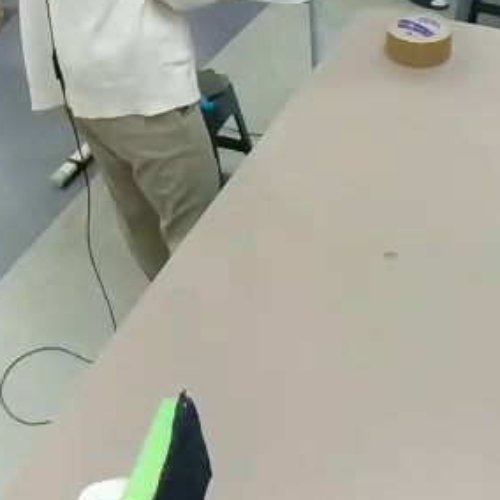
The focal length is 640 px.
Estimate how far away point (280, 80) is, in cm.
257.3
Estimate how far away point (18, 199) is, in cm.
211.2
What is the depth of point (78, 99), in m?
1.14
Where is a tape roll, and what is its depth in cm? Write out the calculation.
Pixel: (416, 43)
Edge pixels: (386, 42), (451, 42)
Size in the image = 451 - 386 = 65 px
True size ≈ 10.7 cm
Distance from the camera = focal length · true size / size in the image = 640 · 10.7 / 65 = 105.4 cm
